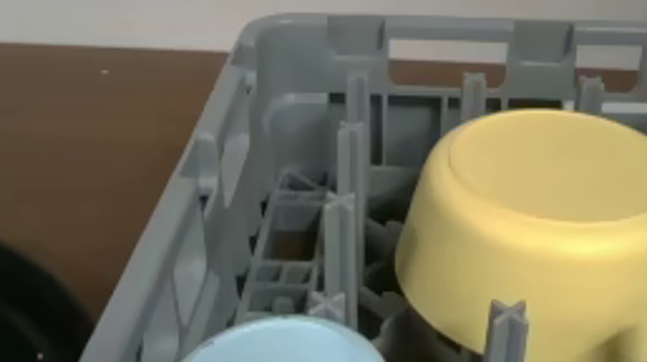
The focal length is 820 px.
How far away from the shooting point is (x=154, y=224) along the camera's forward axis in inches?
10.18

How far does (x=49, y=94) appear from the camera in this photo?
58.2cm

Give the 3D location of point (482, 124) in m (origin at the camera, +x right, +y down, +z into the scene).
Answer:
(0.061, -0.022, 0.309)

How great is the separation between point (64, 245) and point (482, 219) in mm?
242

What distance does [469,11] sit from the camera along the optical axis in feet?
1.977

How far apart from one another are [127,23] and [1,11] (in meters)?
0.102

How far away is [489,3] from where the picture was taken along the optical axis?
597mm

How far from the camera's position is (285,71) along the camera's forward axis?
411 mm

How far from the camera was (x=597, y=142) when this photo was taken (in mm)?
294

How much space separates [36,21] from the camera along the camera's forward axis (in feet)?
2.143

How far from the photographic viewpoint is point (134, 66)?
0.617 m

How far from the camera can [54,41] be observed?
66.1cm

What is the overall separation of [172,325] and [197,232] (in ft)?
0.122

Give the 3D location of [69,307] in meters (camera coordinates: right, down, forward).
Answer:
(-0.105, 0.052, 0.348)

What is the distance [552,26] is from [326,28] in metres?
0.114

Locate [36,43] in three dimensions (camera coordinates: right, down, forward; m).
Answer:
(-0.229, -0.111, 0.662)
